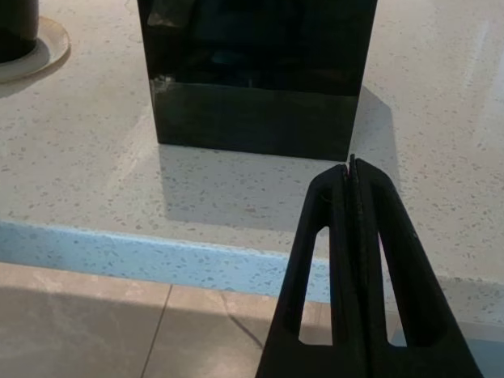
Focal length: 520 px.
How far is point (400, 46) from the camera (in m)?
0.493
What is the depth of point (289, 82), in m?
0.299
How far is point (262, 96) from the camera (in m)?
0.307
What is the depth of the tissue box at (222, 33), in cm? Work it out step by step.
Actual span ≈ 12.4 cm
Opposite edges: (142, 33), (370, 33)
Span in pixels = 370 − 142 = 228 px
Depth = focal length × actual span / span in pixels = 520 × 12.4 / 228 = 28.3 cm
